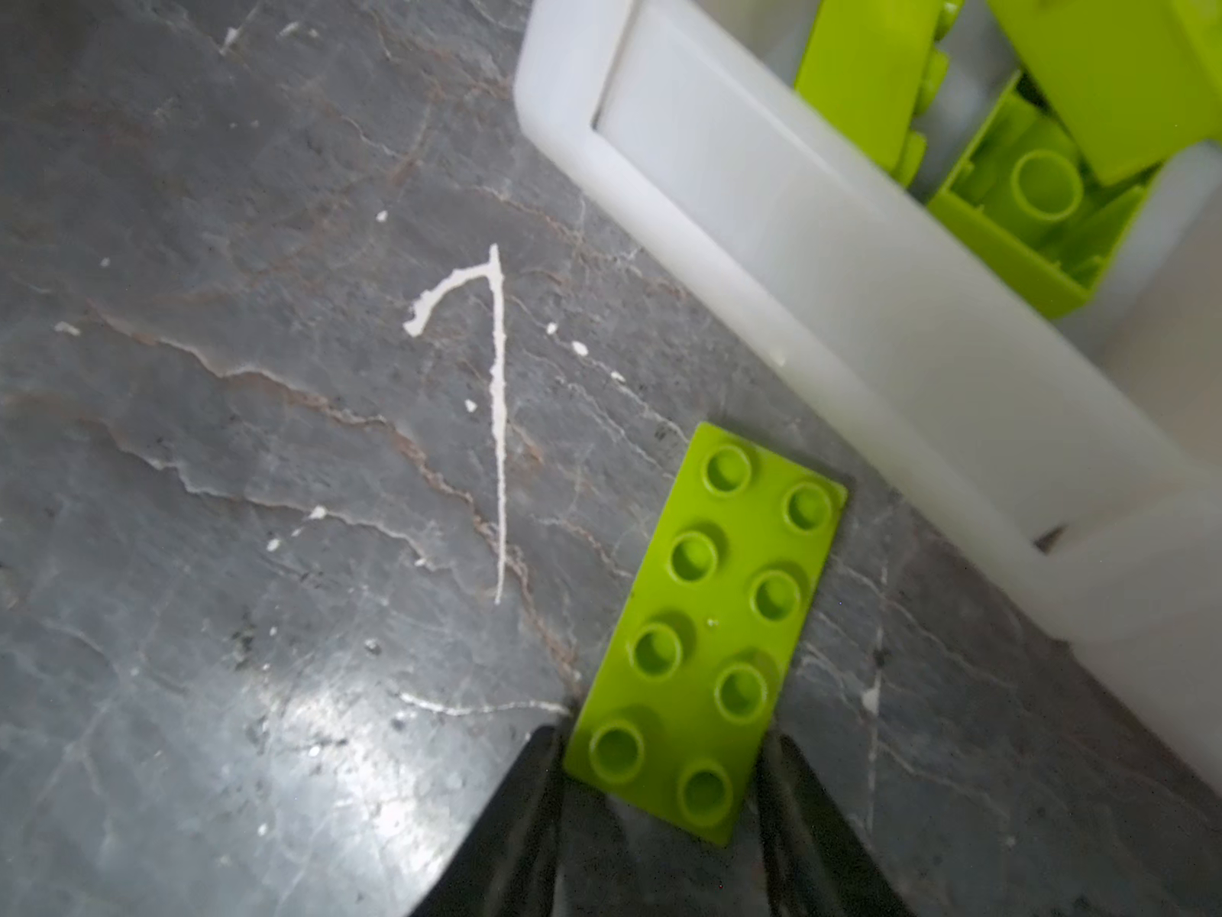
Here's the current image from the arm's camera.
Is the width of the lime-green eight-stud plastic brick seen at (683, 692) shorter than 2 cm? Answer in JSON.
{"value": false}
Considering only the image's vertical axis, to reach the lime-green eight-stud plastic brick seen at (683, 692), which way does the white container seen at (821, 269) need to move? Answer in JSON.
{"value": "down"}
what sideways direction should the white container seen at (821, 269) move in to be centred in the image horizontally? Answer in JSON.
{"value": "left"}
